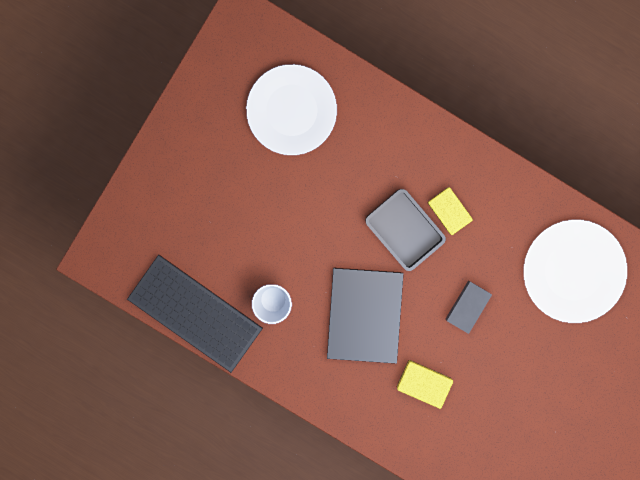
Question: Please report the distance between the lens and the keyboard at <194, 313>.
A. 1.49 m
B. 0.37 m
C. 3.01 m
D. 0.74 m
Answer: C. 3.01 m

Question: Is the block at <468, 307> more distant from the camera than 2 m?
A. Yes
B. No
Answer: A. Yes

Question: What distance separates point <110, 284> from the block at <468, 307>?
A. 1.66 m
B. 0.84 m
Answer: B. 0.84 m

